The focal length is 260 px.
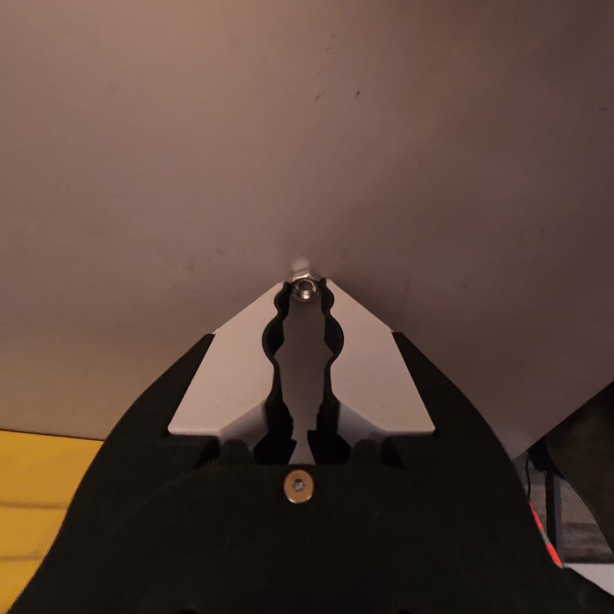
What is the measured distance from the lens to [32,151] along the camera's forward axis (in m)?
0.11

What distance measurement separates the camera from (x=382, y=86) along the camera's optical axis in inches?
4.32

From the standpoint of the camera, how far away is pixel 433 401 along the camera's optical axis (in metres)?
0.07

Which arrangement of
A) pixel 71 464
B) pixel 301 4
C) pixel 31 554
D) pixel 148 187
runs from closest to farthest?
pixel 301 4 < pixel 148 187 < pixel 31 554 < pixel 71 464

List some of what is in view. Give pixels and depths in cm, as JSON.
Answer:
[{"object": "small silver nut", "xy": [305, 288], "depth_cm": 15.3}, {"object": "bare grey table", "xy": [299, 133], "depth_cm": 11.6}]

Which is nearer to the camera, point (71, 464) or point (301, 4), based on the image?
point (301, 4)

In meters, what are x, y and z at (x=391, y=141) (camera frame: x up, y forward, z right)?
(0.077, 0.120, 0.040)

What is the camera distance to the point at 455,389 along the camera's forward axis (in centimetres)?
7.4

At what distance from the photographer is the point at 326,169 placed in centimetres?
12.5

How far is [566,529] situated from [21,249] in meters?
3.23

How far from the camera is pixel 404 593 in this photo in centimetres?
3.8

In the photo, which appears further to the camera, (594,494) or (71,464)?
(594,494)

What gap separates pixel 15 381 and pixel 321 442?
0.783 feet

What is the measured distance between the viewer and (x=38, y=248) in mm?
135

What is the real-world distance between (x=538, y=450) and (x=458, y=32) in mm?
433

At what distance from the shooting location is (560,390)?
0.728 ft

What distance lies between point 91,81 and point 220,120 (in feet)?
0.16

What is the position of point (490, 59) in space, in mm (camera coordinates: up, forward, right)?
(103, 107, 76)
